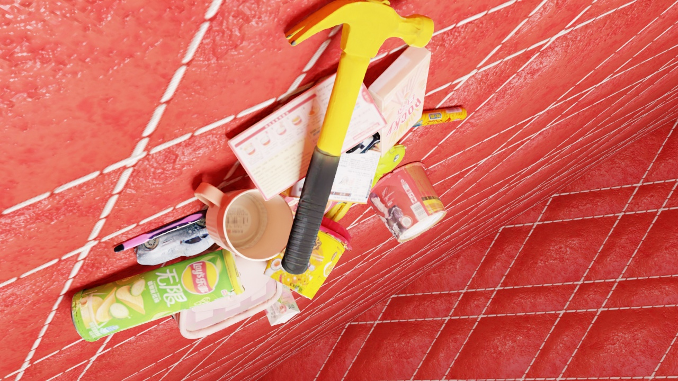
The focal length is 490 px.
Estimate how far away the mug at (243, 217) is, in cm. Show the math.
Edges: (205, 220), (293, 220)
Physical span ≈ 10.6 cm
Apparent span = 293 − 205 = 88 px
Depth = focal length × physical span ÷ apparent span = 490 × 10.6 ÷ 88 = 59.0 cm
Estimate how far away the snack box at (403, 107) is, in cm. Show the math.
Edges: (424, 47), (382, 154)
Physical span ≈ 14.5 cm
Apparent span = √((424 − 382)² + (154 − 47)²) = 115 px
Depth = focal length × physical span ÷ apparent span = 490 × 14.5 ÷ 115 = 61.8 cm
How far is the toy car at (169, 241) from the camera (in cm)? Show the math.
Edges: (136, 261), (208, 233)
Physical span ≈ 10.4 cm
Apparent span = √((208 − 136)² + (261 − 233)²) = 77 px
Depth = focal length × physical span ÷ apparent span = 490 × 10.4 ÷ 77 = 66.2 cm
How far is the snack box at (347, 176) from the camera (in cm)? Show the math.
Edges: (293, 185), (370, 191)
Physical span ≈ 9.7 cm
Apparent span = √((370 − 293)² + (191 − 185)²) = 77 px
Depth = focal length × physical span ÷ apparent span = 490 × 9.7 ÷ 77 = 61.7 cm
